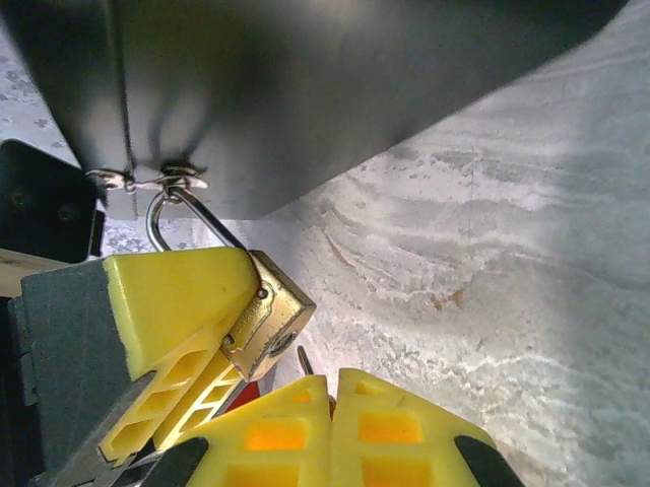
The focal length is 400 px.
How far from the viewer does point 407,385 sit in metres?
0.109

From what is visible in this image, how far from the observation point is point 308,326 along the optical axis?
174 mm

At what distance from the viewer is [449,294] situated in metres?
0.094

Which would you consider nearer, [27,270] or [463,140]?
[463,140]

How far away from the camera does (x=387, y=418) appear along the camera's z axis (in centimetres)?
7.1

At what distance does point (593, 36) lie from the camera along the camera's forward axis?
0.064 meters

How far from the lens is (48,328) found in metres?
0.090

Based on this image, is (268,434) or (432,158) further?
(432,158)

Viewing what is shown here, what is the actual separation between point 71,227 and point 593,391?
6.48 inches

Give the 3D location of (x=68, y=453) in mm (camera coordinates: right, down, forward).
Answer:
(-53, 43, 80)

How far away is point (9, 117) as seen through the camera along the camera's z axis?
0.543m

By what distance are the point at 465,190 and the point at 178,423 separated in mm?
89

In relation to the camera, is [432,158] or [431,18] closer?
[431,18]

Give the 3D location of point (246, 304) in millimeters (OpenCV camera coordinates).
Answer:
(-20, 15, 98)

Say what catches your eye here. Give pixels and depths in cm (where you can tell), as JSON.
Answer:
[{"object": "brass padlock", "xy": [272, 317], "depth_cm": 9.5}, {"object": "hasp", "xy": [152, 183]}, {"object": "key", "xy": [303, 359]}]

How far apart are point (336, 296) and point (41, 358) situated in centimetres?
9.1

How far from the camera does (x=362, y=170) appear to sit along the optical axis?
5.21 inches
